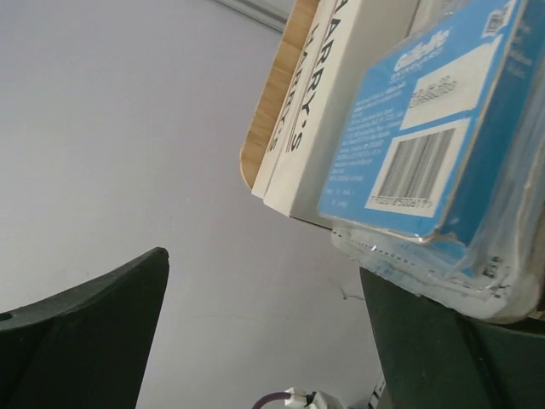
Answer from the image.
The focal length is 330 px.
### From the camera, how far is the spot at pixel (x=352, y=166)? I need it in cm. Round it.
13 cm

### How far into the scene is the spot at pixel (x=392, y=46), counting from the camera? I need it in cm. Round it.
16 cm

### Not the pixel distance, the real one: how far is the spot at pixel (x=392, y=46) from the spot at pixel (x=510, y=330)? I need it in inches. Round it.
6 in

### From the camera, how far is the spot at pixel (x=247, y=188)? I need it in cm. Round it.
66 cm

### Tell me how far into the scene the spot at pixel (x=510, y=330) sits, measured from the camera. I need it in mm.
62 mm

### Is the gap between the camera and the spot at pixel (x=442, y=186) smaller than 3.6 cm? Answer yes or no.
no

